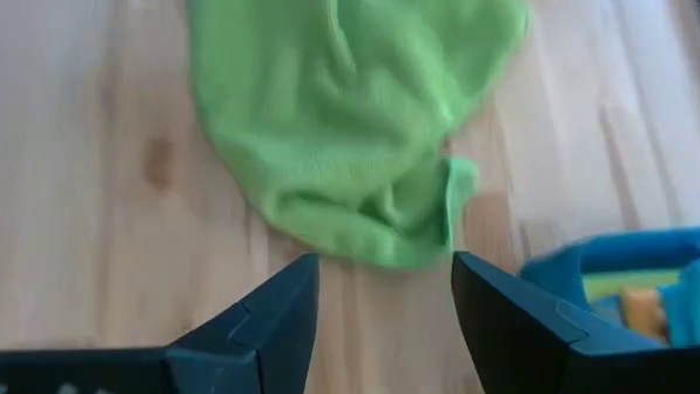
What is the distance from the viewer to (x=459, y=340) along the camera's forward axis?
24.9 cm

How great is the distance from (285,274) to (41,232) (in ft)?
0.687

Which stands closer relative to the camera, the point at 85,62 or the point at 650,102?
the point at 85,62

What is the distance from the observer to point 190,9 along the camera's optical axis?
0.889 ft

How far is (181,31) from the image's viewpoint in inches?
10.61

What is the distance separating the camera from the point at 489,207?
279 mm

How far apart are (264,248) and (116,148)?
113mm

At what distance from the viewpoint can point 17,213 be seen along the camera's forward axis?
21.7 cm

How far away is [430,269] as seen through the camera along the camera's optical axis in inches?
10.15

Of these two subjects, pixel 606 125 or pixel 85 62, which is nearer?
pixel 85 62

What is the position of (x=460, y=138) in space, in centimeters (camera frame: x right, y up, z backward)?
(8.5, 4.5, -29.1)

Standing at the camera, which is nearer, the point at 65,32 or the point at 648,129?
the point at 65,32

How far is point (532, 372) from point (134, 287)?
221 millimetres

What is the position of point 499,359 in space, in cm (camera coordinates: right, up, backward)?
(3.1, -3.4, -7.8)

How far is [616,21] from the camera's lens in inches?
14.07

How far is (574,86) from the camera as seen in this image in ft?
1.073

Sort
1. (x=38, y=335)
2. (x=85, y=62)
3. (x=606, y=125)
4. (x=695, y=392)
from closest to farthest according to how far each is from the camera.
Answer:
(x=695, y=392), (x=38, y=335), (x=85, y=62), (x=606, y=125)

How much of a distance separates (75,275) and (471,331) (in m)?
0.224

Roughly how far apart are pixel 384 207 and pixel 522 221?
0.107m

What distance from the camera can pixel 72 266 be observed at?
216 millimetres

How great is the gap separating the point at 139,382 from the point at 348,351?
8.42 inches

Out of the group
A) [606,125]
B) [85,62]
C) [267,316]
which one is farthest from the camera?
[606,125]

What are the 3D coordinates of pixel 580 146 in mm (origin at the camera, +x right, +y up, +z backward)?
(189, 41, -311)
